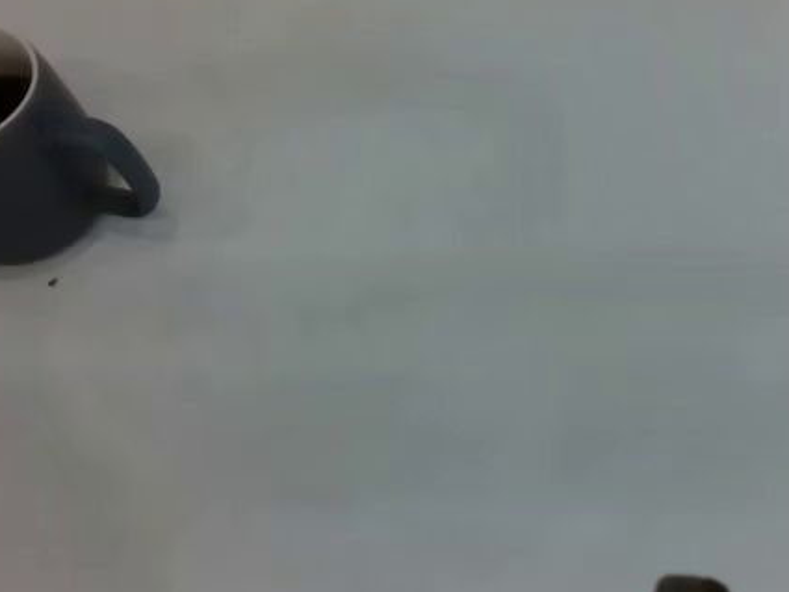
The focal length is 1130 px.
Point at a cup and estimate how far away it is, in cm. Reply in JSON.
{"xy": [12, 158], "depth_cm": 51.2}
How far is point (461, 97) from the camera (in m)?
0.619
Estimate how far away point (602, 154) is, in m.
0.598
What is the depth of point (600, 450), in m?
0.512
